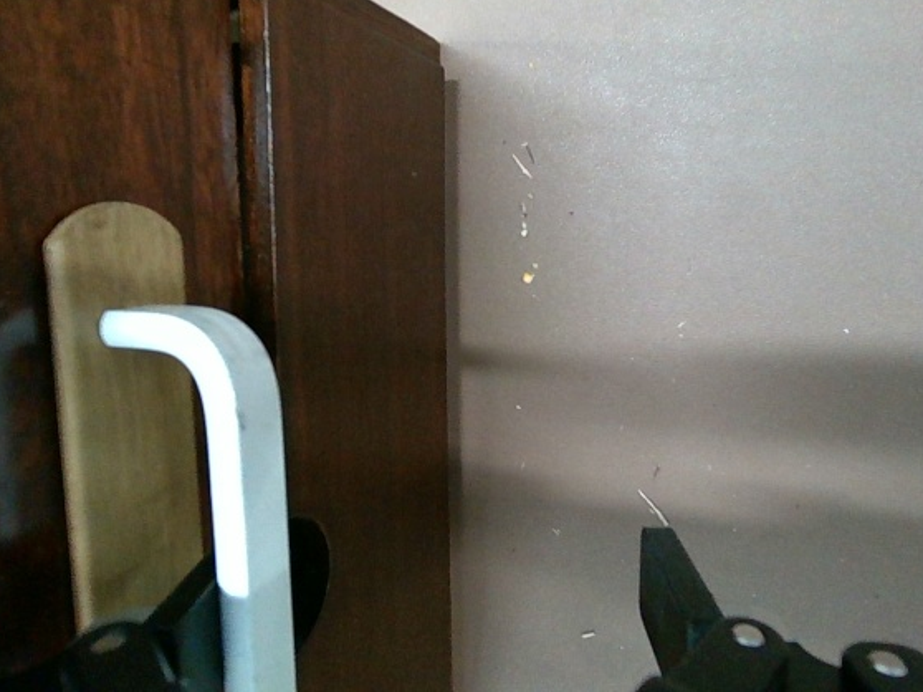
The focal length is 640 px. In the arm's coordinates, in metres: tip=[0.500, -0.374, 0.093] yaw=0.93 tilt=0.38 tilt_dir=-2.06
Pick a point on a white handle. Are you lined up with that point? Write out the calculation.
White handle: at (242, 461)
Going straight down, the gripper lands at: (561, 421)
Gap right in the image: about -0.017 m
Gap up in the image: about 0.040 m (measured parallel to the ground, though from here the point appears below the landing spot)
Image right, in the arm's axes = (cos(yaw), sin(yaw)) = (cos(0.93), sin(0.93)) = (0.598, 0.802)
Image up, in the arm's axes = (-sin(yaw), cos(yaw)) = (-0.802, 0.598)
Move = gap right * image right + gap up * image up = -0.017 * (0.598, 0.802) + 0.040 * (-0.802, 0.598) = (-0.042, 0.010) m
Target = tip + move = (0.500, -0.374) + (-0.042, 0.010) = (0.458, -0.364) m
Distance to move = sqrt((-0.042)^2 + 0.010^2) = 0.043 m
Lined up (within 0.02 m)? 0.043 >= 0.02, so no
